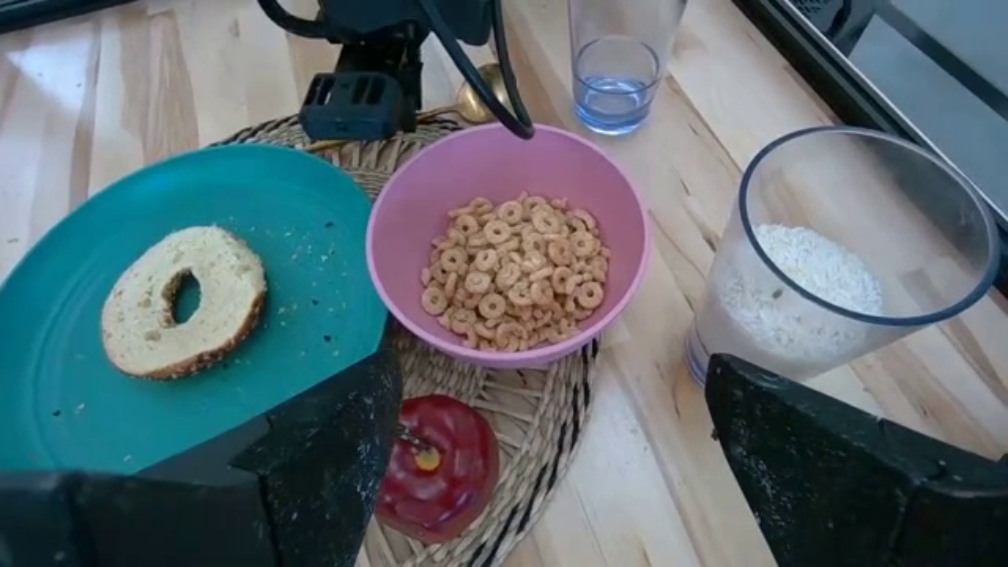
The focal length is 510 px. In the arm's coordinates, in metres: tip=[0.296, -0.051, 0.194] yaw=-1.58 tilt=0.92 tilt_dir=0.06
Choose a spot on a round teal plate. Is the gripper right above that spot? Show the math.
Round teal plate: pixel (88, 418)
Where the gripper would land: (562, 511)
Offset right in the image ≈ -0.285 m
Offset up in the image ≈ 0.050 m
Image right, in the arm's axes = (cos(yaw), sin(yaw)) = (cos(-1.58), sin(-1.58)) = (-0.009, -1.000)
Image up, in the arm's axes = (-sin(yaw), cos(yaw)) = (1.000, -0.009)
Move = offset right · image right + offset up · image up = -0.285 · (-0.009, -1.000) + 0.050 · (1.000, -0.009) = (0.053, 0.285) m
Target = tip + move = (0.296, -0.051) + (0.053, 0.285) = (0.349, 0.234) m
Length of the move = √(0.053² + 0.285²) = 0.290 m
Lined up (within 0.02 m)? 0.290 ≥ 0.02, so no
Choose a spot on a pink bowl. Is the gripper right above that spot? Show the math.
Pink bowl: pixel (481, 164)
Where the gripper would land: (562, 511)
Offset right in the image ≈ -0.045 m
Offset up in the image ≈ 0.210 m
Image right, in the arm's axes = (cos(yaw), sin(yaw)) = (cos(-1.58), sin(-1.58)) = (-0.009, -1.000)
Image up, in the arm's axes = (-sin(yaw), cos(yaw)) = (1.000, -0.009)
Move = offset right · image right + offset up · image up = -0.045 · (-0.009, -1.000) + 0.210 · (1.000, -0.009) = (0.210, 0.043) m
Target = tip + move = (0.296, -0.051) + (0.210, 0.043) = (0.506, -0.008) m
Length of the move = √(0.210² + 0.043²) = 0.214 m
Lined up (within 0.02 m)? 0.214 ≥ 0.02, so no
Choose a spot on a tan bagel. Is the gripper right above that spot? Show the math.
Tan bagel: pixel (159, 348)
Where the gripper would land: (562, 511)
Offset right in the image ≈ -0.240 m
Offset up in the image ≈ 0.086 m
Image right, in the arm's axes = (cos(yaw), sin(yaw)) = (cos(-1.58), sin(-1.58)) = (-0.009, -1.000)
Image up, in the arm's axes = (-sin(yaw), cos(yaw)) = (1.000, -0.009)
Move = offset right · image right + offset up · image up = -0.240 · (-0.009, -1.000) + 0.086 · (1.000, -0.009) = (0.088, 0.239) m
Target = tip + move = (0.296, -0.051) + (0.088, 0.239) = (0.384, 0.188) m
Length of the move = √(0.088² + 0.239²) = 0.255 m
Lined up (within 0.02 m)? 0.255 ≥ 0.02, so no
